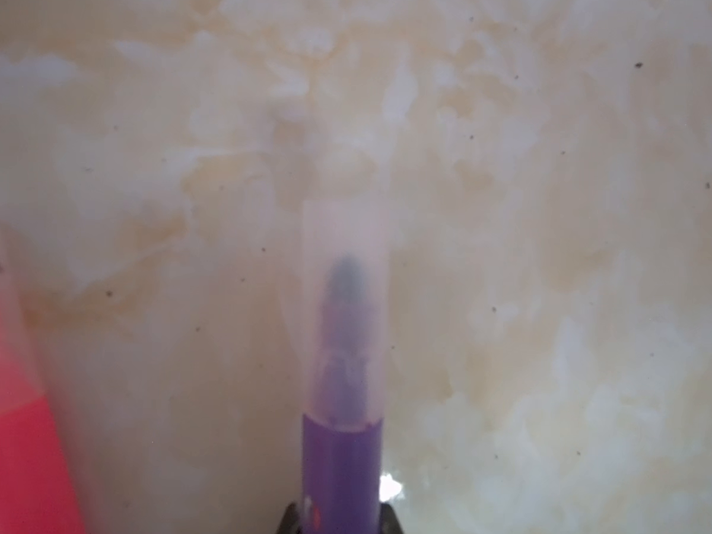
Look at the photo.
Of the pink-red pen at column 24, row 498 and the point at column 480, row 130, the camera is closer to the pink-red pen at column 24, row 498.
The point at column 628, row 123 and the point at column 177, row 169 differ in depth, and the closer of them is the point at column 177, row 169.
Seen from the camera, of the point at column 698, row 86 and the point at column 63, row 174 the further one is the point at column 698, row 86.
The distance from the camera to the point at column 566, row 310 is 122 millimeters.
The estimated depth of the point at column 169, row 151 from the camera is 85 millimeters.
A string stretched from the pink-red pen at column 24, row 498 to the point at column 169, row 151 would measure 67 millimeters.
